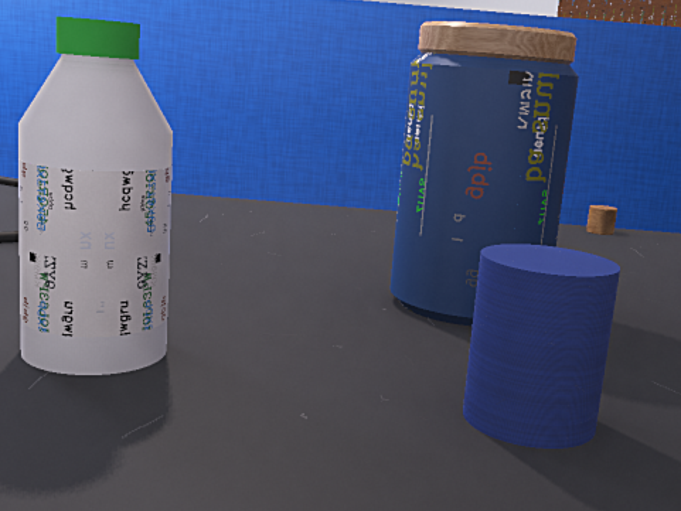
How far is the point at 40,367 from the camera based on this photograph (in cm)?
32.5

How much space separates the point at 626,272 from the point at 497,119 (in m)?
0.225

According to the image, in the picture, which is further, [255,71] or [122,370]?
[255,71]

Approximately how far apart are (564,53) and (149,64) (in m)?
0.660

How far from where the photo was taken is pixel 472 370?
0.301 m

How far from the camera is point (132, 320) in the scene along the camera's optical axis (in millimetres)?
325

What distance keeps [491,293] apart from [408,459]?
0.062 meters

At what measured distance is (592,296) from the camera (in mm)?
277

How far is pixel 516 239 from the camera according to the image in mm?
406

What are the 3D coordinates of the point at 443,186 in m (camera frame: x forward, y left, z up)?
(0.405, -0.049, 0.033)

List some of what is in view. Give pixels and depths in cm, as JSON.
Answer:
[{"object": "bottle", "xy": [94, 208], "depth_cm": 30.9}, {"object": "cylinder", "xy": [540, 344], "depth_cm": 27.9}, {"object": "jar", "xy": [479, 156], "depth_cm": 39.6}]

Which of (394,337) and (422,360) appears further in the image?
(394,337)

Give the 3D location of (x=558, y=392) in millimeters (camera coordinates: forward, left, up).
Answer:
(282, -73, -46)

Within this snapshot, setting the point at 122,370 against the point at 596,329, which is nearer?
the point at 596,329

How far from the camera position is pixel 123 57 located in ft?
1.033

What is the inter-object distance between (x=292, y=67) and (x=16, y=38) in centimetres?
30.8

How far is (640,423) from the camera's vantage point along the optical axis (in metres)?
0.313

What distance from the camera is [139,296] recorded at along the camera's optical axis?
1.067ft
